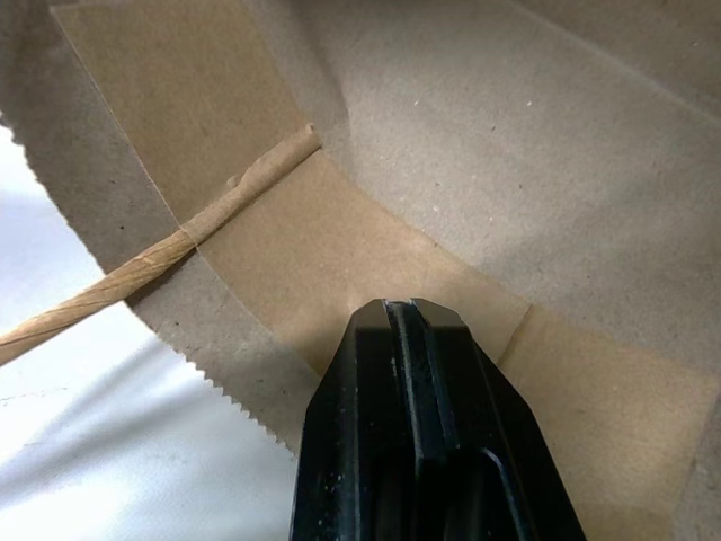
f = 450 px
How much larger is the depth of the spot at pixel (684, 204) than that of the spot at pixel (335, 418)?
(A) 5.6 cm
(B) 2.5 cm
(C) 1.2 cm
(D) 12.3 cm
(A)
distance camera the spot at pixel (325, 46)
(A) 12.9 cm
(B) 22.0 cm
(A)
How far away from the viewer does the spot at pixel (488, 258) sit?
(A) 5.5 cm
(B) 3.8 cm
(C) 7.9 cm
(D) 11.4 cm
(D)
Could you estimate how far the spot at pixel (383, 211) is from the camera?
(A) 6.9 cm
(B) 12.1 cm
(B)
How far does the camera sit from the spot at pixel (578, 103)?
(A) 55.4 cm
(B) 13.3 cm
(C) 6.5 cm
(D) 27.2 cm
(B)
